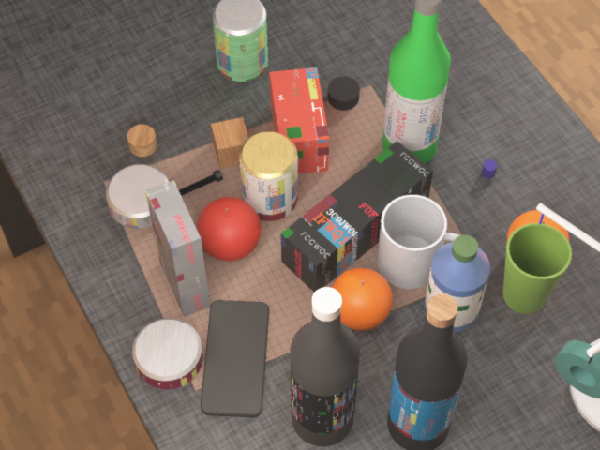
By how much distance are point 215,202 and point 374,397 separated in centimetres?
32.0

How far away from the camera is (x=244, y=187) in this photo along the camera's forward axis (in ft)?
5.20

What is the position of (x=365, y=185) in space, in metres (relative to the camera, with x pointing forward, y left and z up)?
(1.567, -0.084, 0.051)

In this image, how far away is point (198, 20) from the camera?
1.81m

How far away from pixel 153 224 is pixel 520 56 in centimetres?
62.5

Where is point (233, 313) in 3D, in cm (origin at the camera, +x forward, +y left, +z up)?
(154.3, 8.4, -11.2)

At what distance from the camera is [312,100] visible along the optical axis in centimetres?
163.5

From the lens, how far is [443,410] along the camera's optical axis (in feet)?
4.45

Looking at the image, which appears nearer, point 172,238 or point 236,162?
point 172,238

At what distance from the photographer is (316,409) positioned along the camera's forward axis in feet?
4.49

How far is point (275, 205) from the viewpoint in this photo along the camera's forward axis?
1.59 m

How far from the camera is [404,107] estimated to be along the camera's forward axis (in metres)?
1.56

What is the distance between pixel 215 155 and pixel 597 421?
62.0cm

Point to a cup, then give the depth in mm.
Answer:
[534,259], 1411 mm

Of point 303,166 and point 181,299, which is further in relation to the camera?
point 303,166

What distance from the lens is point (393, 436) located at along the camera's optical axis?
145.9 cm

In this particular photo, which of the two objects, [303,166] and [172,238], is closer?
[172,238]

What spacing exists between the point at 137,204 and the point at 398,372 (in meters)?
0.46
